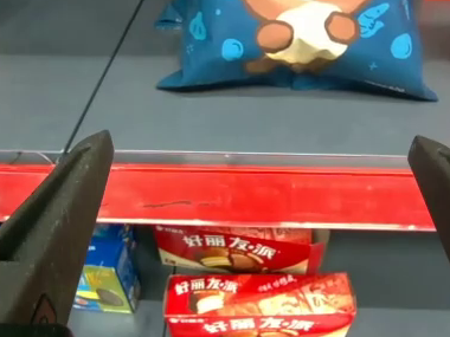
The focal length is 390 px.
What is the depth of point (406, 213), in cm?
23.1
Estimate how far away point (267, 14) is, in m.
0.238
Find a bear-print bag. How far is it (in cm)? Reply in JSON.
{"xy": [300, 21], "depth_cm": 23.7}
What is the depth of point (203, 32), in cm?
25.5
